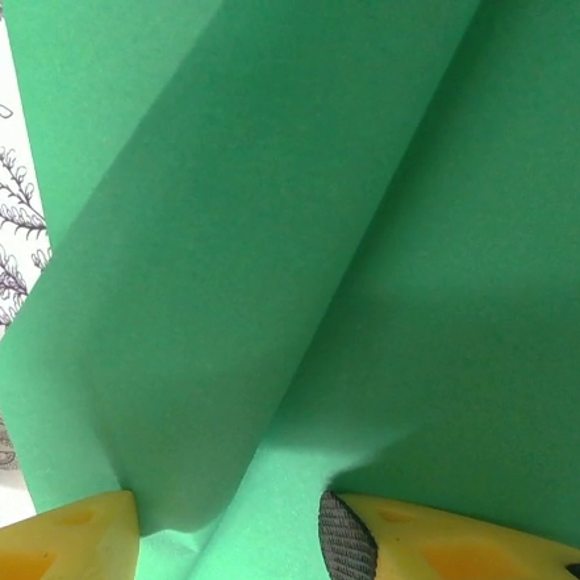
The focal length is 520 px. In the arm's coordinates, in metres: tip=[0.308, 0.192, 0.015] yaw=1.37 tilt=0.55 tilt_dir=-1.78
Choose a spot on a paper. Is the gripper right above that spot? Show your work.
Paper: at (336, 197)
Spot straight below the gripper: (249, 499)
Error right in the picture ≈ 0.013 m
Error up in the picture ≈ 0.057 m
Picture right, in the arm's axes = (cos(yaw), sin(yaw)) = (cos(1.37), sin(1.37)) = (0.199, 0.980)
Picture up, in the arm's axes = (-sin(yaw), cos(yaw)) = (-0.980, 0.199)
Move = error right × picture right + error up × picture up = 0.013 × (0.199, 0.980) + 0.057 × (-0.980, 0.199) = (-0.053, 0.024) m
Goal = tip + move = (0.308, 0.192) + (-0.053, 0.024) = (0.255, 0.216) m
Distance to move = √((-0.053)² + 0.024²) = 0.058 m
Lined up (within 0.02 m)? 0.058 ≥ 0.02, so no
